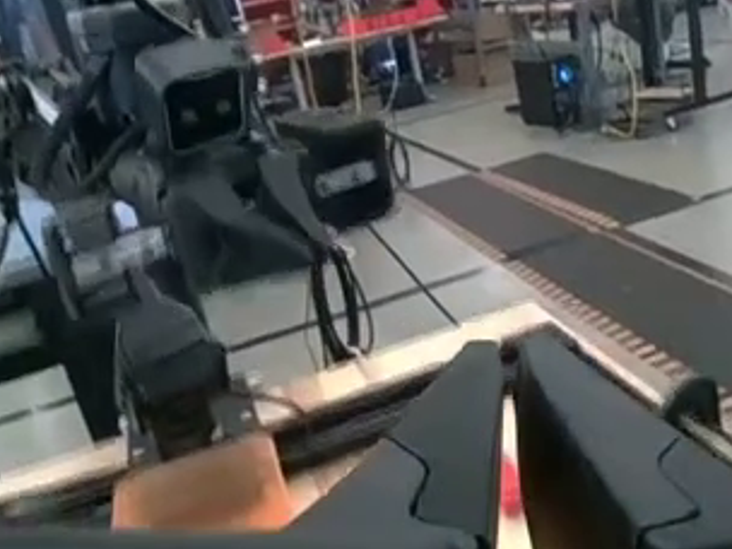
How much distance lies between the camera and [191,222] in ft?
1.28

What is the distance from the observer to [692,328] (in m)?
2.29

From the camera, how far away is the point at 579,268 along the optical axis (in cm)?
284.2

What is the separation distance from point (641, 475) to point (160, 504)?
2.050 ft

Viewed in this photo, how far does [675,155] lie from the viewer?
3656 millimetres

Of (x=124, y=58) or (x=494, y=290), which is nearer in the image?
(x=124, y=58)

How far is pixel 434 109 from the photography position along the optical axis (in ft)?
17.07

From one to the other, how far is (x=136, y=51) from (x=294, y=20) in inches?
169.13

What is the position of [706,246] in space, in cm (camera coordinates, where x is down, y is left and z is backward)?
(-10.2, -126.3, -279.0)

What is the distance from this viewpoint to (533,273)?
2.88m

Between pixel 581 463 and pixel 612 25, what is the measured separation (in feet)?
15.71

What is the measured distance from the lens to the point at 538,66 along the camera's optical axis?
4.47m

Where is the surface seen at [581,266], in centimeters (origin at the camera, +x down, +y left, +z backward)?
(-3.2, -80.1, -283.7)

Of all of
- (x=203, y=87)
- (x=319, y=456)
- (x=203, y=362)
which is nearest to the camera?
(x=203, y=87)

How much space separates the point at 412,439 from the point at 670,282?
2.70 metres

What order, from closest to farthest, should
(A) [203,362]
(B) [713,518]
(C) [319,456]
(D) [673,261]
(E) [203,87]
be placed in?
(B) [713,518]
(E) [203,87]
(A) [203,362]
(C) [319,456]
(D) [673,261]

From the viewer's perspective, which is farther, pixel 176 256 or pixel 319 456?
pixel 319 456

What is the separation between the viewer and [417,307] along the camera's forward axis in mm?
2802

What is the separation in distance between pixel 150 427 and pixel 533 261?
2.47m

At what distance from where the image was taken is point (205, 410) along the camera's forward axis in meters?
0.67

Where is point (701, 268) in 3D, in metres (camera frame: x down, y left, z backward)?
(-0.021, -1.189, -2.669)

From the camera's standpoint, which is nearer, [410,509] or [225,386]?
[410,509]

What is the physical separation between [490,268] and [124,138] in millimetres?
2606
